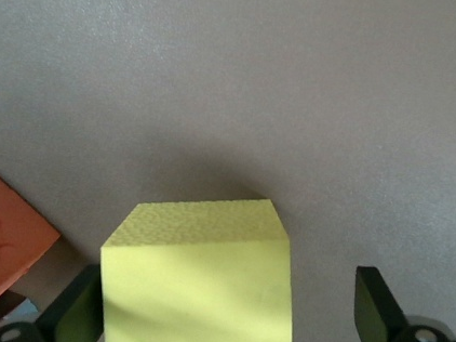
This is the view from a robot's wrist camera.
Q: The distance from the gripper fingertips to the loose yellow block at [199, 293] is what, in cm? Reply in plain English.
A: The loose yellow block at [199, 293] is located 3.6 centimetres from the end effector's fingertips.
